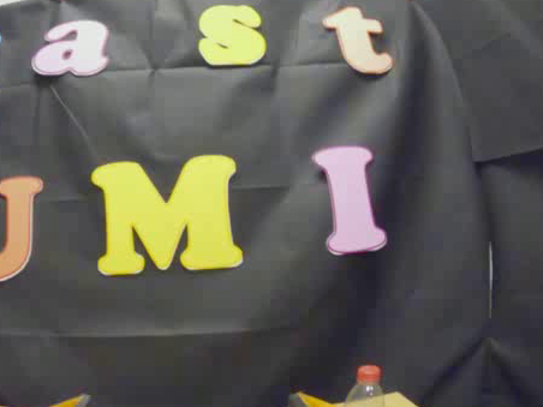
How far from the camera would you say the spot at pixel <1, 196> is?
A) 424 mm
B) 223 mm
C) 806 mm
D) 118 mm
C
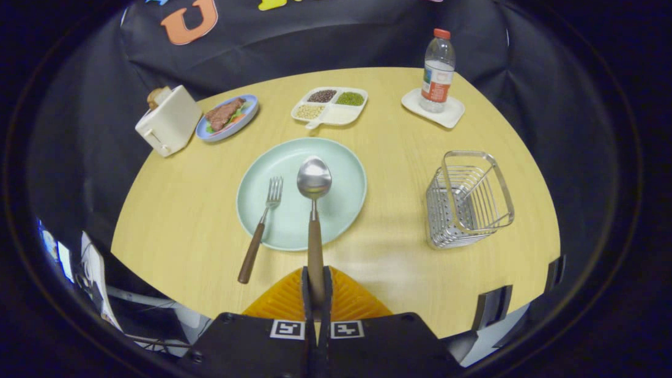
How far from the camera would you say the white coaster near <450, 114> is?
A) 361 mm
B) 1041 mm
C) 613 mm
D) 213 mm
A
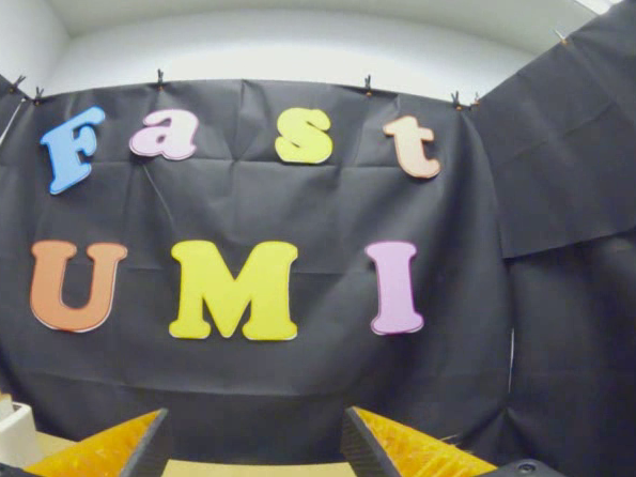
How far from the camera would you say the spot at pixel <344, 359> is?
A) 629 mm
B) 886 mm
B
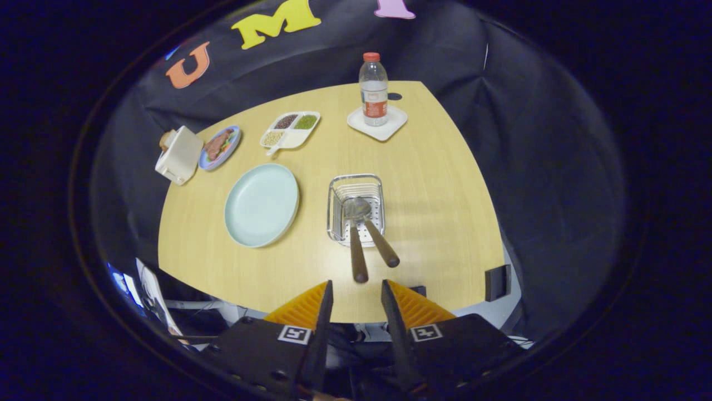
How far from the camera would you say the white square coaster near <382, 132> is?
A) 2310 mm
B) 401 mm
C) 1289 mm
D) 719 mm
B
